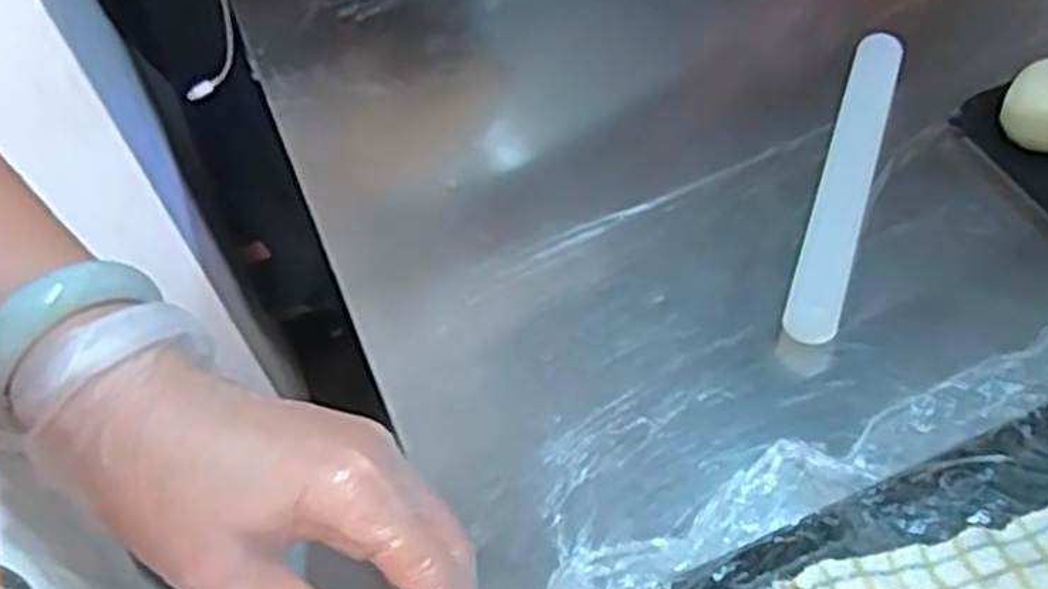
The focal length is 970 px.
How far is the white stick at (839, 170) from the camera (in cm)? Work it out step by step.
Edges: (883, 32), (804, 344)
Real size ≈ 17.2 cm
Size in the image = sqrt((883 - 804)^2 + (344 - 32)^2) = 322 px
Depth = focal length * real size / size in the image = 970 * 17.2 / 322 = 51.8 cm
